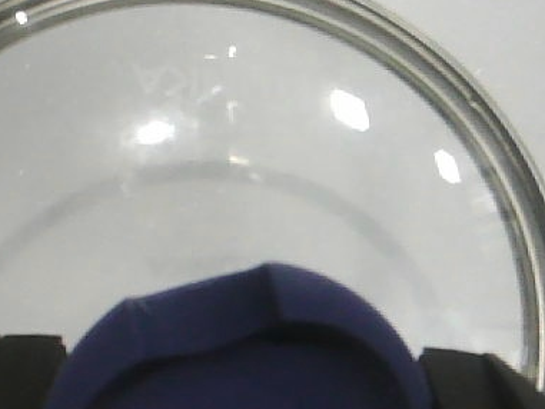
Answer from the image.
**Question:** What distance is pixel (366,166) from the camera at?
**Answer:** Approximately 0.221 meters.

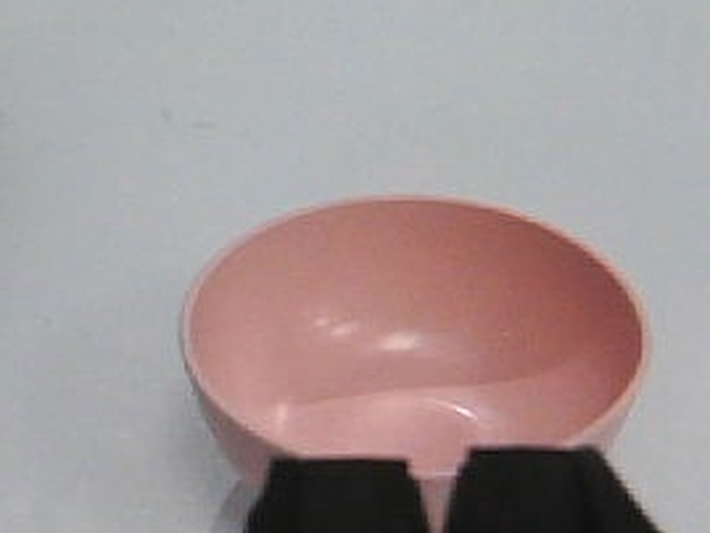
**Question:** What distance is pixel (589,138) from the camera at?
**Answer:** Approximately 0.599 meters.

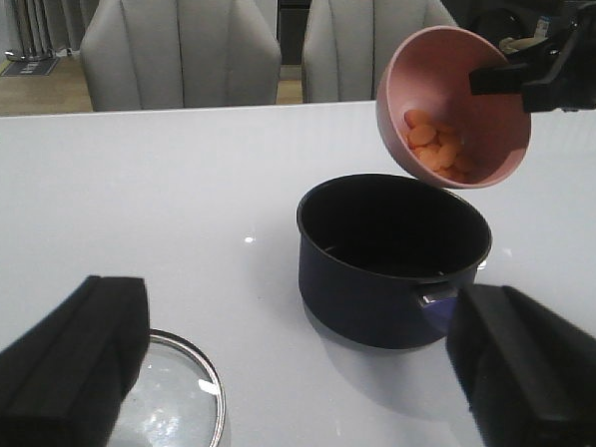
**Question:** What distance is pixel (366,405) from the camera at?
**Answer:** Approximately 0.381 meters.

